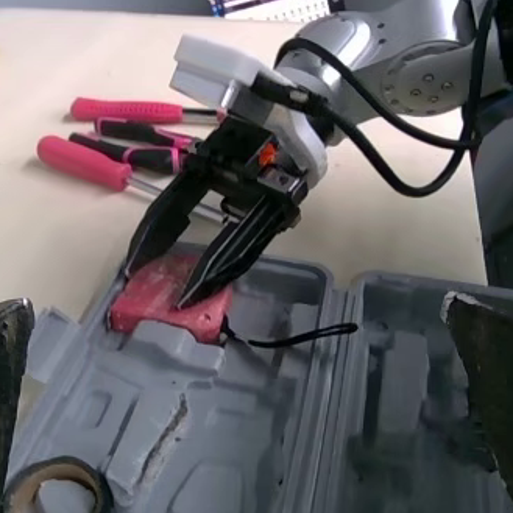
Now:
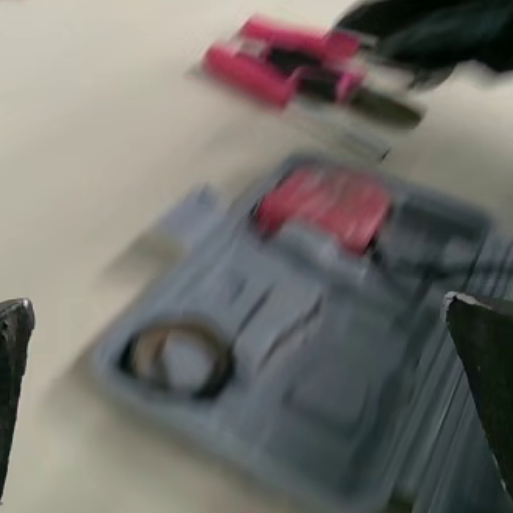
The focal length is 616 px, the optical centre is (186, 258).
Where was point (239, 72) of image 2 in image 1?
[72, 162]
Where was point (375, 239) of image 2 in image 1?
[226, 317]
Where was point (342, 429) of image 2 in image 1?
out of view
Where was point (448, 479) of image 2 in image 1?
out of view
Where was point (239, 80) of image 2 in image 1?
[74, 168]
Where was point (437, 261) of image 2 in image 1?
[286, 326]
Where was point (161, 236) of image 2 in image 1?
hidden
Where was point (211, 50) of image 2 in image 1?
[41, 144]
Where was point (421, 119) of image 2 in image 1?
hidden
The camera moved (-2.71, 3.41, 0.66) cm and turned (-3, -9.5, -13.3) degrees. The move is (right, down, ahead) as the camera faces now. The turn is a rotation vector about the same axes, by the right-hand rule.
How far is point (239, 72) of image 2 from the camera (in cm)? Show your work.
In image 1: (72, 162)
Lens distortion: small
Corrected for the turn = (72, 162) rotated by (3, 9.5, 13.3) degrees = (203, 119)
Shift in y = 119 - 72 = 47 px
Pixels from centre = 119 - 258 = -139 px
Depth = (focal length × move down - pixels from centre × move ahead) / shift = (616 × 3.41 - (-139) × 0.66) / 47 = (2100.56 - (-91.74)) / 47 = 2192.3 / 47 = 46.6 cm
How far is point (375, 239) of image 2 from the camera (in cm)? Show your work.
In image 1: (226, 317)
Lens distortion: small
Corrected for the turn = (226, 317) rotated by (3, 9.5, 13.3) degrees = (318, 306)
Shift in y = 306 - 239 = 67 px
Pixels from centre = 306 - 258 = 48 px
Depth = (focal length × move down - pixels from centre × move ahead) / shift = (616 × 3.41 - 48 × 0.66) / 67 = (2100.56 - 31.68) / 67 = 2068.88 / 67 = 30.9 cm
